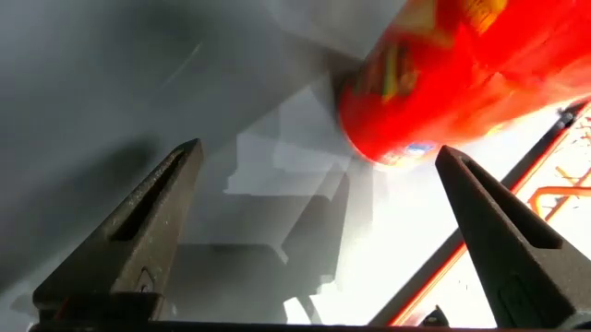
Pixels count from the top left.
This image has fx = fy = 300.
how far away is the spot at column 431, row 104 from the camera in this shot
Roughly 11.7 centimeters

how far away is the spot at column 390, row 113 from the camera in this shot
Roughly 13.8 centimeters

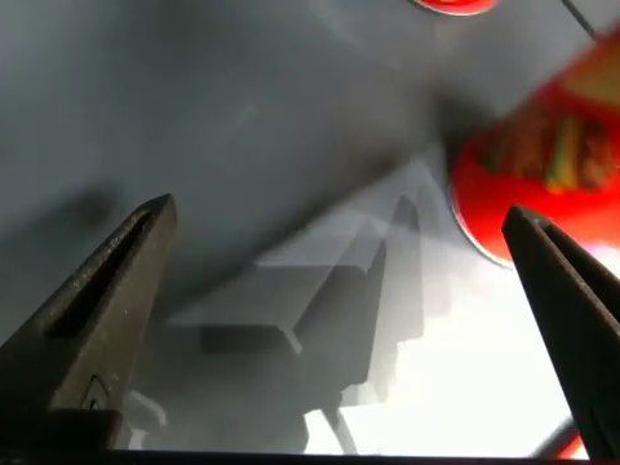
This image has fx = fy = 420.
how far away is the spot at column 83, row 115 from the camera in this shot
Roughly 16.3 centimeters

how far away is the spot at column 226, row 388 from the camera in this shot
Roughly 15.5 centimeters

